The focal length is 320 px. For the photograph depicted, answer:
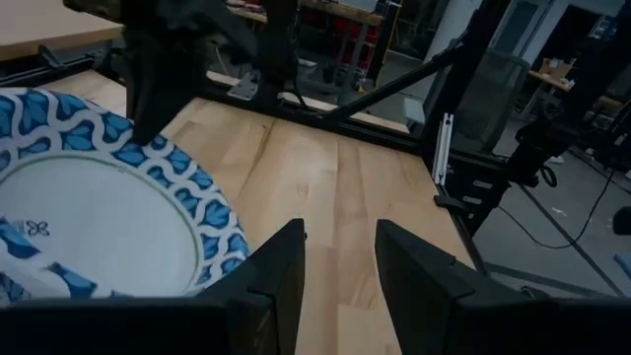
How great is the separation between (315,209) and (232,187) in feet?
0.39

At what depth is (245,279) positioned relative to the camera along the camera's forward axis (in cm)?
6.5

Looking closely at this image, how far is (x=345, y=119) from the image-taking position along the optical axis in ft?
2.27

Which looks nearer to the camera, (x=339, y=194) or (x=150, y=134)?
(x=150, y=134)

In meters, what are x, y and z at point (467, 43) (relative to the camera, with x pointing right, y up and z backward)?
(0.269, 0.245, -0.567)

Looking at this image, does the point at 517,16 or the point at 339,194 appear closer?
the point at 339,194

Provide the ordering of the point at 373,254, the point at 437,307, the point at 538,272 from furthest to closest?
the point at 538,272, the point at 373,254, the point at 437,307

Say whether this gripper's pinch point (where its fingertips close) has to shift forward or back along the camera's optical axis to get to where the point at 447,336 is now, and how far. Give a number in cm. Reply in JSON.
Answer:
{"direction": "back", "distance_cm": 4.7}

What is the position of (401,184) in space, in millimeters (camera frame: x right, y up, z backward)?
(150, -7, -568)

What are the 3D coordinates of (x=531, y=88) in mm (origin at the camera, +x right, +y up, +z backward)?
(2547, 1101, -3757)

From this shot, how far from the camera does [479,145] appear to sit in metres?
1.64

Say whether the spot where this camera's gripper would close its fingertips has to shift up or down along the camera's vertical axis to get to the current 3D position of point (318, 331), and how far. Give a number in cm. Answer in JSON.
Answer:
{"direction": "down", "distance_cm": 12.0}

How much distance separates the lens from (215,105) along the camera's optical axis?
0.65m

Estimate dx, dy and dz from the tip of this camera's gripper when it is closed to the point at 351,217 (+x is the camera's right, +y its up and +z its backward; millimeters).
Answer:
(38, -33, -343)

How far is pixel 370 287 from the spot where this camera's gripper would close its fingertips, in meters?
0.27

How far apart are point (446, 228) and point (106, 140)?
17.65 inches

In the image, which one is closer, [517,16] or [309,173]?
[309,173]

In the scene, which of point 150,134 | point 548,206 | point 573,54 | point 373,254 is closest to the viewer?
point 150,134

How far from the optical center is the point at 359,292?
34.3 cm

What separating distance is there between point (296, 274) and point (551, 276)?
2.21 m

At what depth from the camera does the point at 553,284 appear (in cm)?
172.9

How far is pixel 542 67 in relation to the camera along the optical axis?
3.71 metres

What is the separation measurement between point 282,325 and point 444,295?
34 millimetres

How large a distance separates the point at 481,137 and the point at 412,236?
177.7cm

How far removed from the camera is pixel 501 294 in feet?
0.20

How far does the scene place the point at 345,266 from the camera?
370mm

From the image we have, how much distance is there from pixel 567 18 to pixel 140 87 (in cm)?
531.4
